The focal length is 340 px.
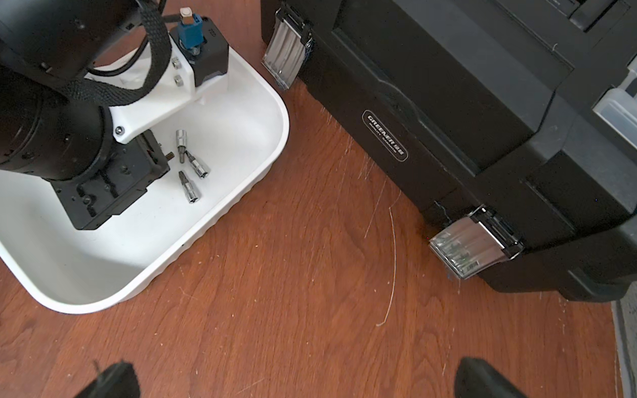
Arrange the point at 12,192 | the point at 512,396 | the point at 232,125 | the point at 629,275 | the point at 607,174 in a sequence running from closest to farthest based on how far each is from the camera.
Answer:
1. the point at 512,396
2. the point at 607,174
3. the point at 629,275
4. the point at 12,192
5. the point at 232,125

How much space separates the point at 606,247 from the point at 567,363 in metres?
0.19

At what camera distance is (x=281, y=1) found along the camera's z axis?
32.4 cm

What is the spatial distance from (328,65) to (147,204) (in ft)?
0.72

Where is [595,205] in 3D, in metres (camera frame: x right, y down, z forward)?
(0.176, 0.003, 0.228)

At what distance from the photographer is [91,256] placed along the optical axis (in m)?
0.30

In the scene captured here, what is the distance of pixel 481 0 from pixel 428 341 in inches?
10.85

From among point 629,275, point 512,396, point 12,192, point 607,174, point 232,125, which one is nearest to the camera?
point 512,396

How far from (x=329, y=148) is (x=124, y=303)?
0.25 meters

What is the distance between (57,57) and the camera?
135mm

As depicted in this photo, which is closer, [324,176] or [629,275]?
[629,275]

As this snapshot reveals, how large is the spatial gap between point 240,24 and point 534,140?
13.96 inches

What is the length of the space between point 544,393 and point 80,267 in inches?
17.72

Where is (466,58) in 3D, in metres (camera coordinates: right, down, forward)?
(0.098, -0.089, 0.233)

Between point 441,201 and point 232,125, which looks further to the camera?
point 232,125

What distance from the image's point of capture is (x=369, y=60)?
0.29 m

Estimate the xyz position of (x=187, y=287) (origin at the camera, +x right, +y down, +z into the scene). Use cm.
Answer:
(-12.2, 7.6, 31.1)

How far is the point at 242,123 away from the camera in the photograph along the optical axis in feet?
1.22

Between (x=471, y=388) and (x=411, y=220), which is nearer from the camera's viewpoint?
(x=471, y=388)

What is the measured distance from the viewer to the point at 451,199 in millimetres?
317

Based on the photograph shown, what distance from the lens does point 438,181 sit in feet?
1.04

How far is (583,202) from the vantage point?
0.23 metres

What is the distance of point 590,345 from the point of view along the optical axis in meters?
0.37
